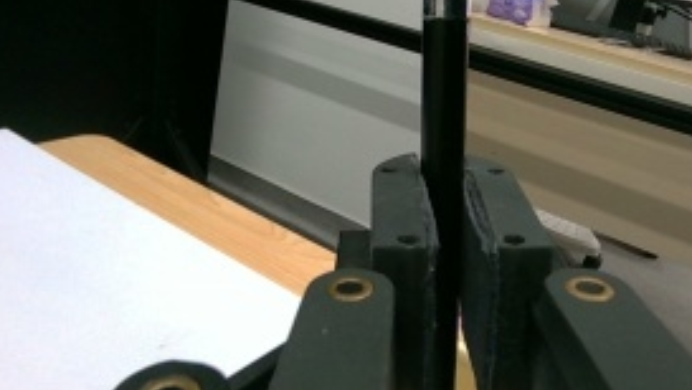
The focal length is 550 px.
How far is the pen at (442, 56) from where the picture was taken in cm?

8.9cm

how far past the surface at (685, 153) is the surface at (520, 138), depth-wise
Answer in cm.

20.4cm

For the surface at (571, 132) and the surface at (525, 246), whose distance to the camera is larger?

The surface at (571, 132)

is the surface at (378, 122) nearer to camera compared to the surface at (196, 259)
Write 1 for yes and 0 for no.

0

